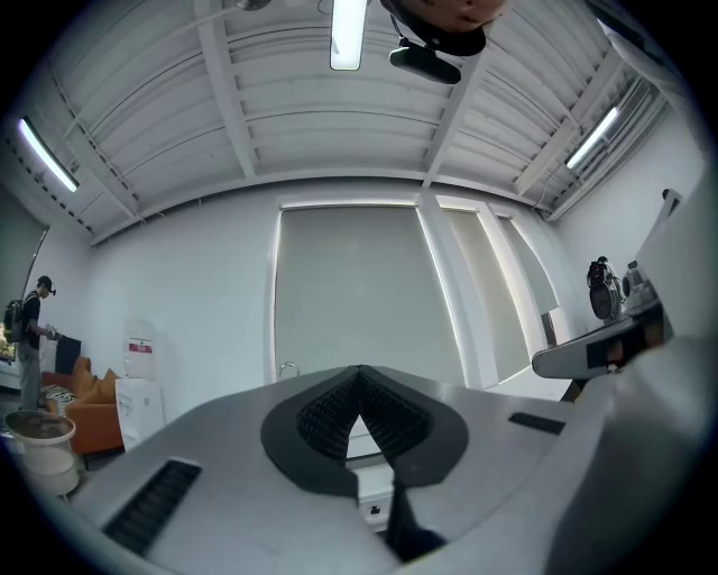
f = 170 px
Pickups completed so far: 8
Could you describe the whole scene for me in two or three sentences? The room has white walls, a white beamed ceiling with long tube lights, and tall windows covered by pale grey shades. On the left, a person in a dark cap and dark top stands near an orange-brown seat with cushions. A grey gripper with black textured fingers fills the lower part of the view, and part of another similar device shows on the right.
How far is the blind at pixel [360, 280] from where the picture was taken? Somewhere near 144 centimetres.
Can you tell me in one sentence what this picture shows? A wide fisheye view looks past a grey and black gripper into a white room with tall covered windows and a person standing off to the left.
how much further is the spot at [307, 353] than the faucet at pixel [288, 364] from the cam About 27 centimetres further away.
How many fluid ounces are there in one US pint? 16 US fluid ounces
How far are the spot at [362, 197] and the blind at pixel [360, 280] from each other? Approximately 92 centimetres.
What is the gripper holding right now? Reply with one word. Nothing
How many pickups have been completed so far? So far, 8 pickups have been completed.
Which of the spot at [269, 332] or the spot at [288, 231] is the shorter distance from the camera? Looks like the spot at [269, 332].
